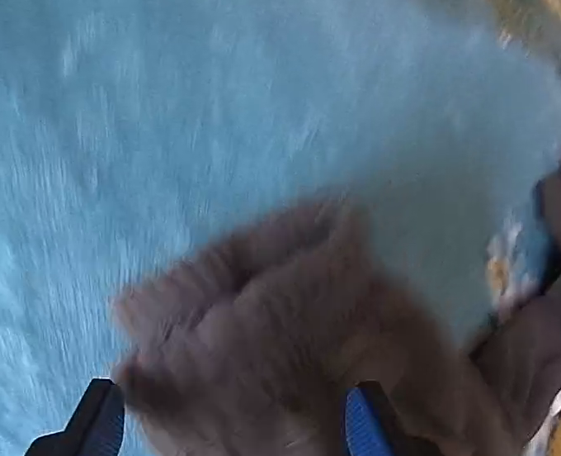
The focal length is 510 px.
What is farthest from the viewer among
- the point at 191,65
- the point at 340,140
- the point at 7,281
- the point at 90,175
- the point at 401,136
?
the point at 401,136

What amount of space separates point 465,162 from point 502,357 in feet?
0.491

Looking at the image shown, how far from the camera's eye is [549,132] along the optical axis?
509 mm

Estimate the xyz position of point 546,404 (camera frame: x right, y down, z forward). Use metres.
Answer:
(0.200, 0.125, 0.324)

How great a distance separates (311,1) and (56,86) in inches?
6.94

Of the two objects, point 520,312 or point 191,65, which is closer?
point 191,65

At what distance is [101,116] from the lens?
19.5 centimetres

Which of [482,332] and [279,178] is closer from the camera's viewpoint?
[279,178]

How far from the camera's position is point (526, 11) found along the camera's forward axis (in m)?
0.563

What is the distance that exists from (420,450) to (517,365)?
10.58 inches

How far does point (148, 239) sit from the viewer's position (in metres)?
0.200

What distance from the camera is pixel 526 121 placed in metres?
0.473

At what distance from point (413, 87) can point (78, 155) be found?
24.7 cm

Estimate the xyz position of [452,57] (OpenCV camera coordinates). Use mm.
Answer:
(147, -144, 397)

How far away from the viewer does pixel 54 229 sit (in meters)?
0.175

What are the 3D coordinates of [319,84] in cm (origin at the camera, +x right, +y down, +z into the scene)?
(2.3, -8.2, 28.3)

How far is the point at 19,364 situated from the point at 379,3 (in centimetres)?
32.8

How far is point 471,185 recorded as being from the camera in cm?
37.4

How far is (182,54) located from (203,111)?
3.0 cm

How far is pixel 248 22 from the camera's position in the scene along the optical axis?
257 millimetres

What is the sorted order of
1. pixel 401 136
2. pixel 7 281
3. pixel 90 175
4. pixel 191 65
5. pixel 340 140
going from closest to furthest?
1. pixel 7 281
2. pixel 90 175
3. pixel 191 65
4. pixel 340 140
5. pixel 401 136

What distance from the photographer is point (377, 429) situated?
9.5cm

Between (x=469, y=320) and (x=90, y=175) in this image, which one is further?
(x=469, y=320)
